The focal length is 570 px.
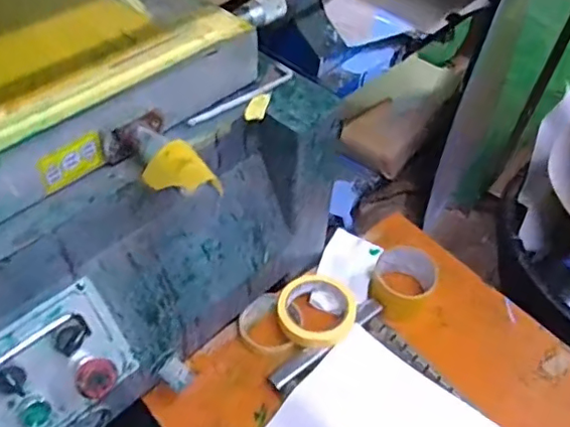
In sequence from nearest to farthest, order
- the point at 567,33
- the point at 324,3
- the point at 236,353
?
the point at 236,353
the point at 324,3
the point at 567,33

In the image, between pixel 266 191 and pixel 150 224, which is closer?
pixel 150 224

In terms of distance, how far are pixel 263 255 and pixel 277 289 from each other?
0.261 ft

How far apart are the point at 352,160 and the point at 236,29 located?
1.08m

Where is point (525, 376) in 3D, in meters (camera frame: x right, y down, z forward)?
(0.313, 0.212, 0.740)

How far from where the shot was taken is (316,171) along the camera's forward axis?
66.3 cm

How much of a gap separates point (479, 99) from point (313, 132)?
1.20m

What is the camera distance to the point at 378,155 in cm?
161.0

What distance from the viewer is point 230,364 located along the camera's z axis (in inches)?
27.96

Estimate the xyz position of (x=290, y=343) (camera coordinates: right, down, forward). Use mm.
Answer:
(7, 164, 717)

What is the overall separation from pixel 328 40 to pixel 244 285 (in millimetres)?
677

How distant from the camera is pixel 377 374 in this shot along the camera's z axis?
69.3 centimetres

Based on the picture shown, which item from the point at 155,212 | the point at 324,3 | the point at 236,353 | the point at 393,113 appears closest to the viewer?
the point at 155,212

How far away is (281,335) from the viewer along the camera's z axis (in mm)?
736

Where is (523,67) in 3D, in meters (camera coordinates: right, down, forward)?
(0.663, -0.405, 1.582)

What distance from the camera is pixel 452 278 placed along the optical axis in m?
0.82

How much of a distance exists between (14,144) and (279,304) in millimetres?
382

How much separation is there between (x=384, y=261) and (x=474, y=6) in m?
0.77

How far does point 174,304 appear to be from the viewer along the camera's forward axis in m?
0.62

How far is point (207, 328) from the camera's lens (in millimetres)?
676

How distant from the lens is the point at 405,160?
5.444 feet

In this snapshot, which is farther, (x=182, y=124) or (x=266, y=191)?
(x=266, y=191)

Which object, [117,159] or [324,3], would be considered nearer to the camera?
[117,159]
